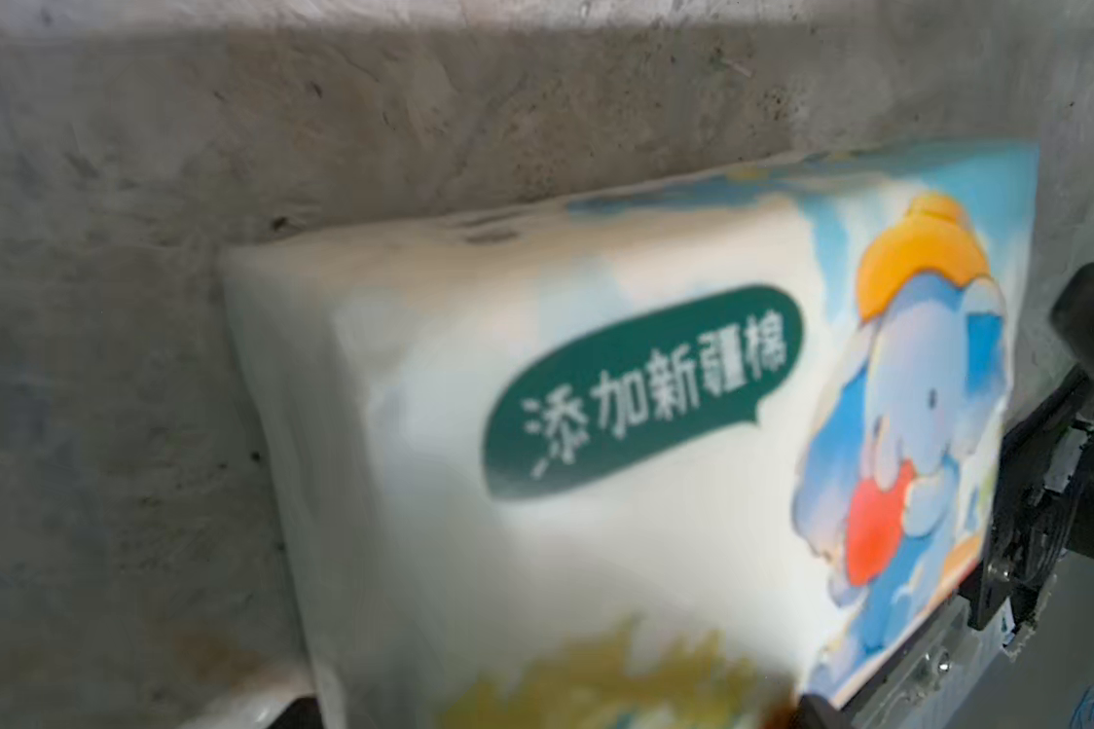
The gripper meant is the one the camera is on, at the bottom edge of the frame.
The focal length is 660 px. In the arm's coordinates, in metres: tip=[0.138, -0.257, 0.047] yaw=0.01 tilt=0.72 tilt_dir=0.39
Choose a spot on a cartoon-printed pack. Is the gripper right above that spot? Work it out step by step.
Cartoon-printed pack: at (632, 419)
Where the gripper would land: (559, 714)
Error right in the picture: about 0.001 m
Error up in the picture: about 0.045 m
Picture right, in the arm's axes = (cos(yaw), sin(yaw)) = (cos(0.01), sin(0.01)) = (1.000, 0.010)
Picture up, in the arm's axes = (-sin(yaw), cos(yaw)) = (-0.010, 1.000)
Move = error right * picture right + error up * picture up = 0.001 * (1.000, 0.010) + 0.045 * (-0.010, 1.000) = (0.001, 0.045) m
New position = tip + move = (0.138, -0.257) + (0.001, 0.045) = (0.139, -0.212) m
Length of the move = sqrt(0.001^2 + 0.045^2) = 0.045 m
Lined up (within 0.02 m)? 0.045 >= 0.02, so no
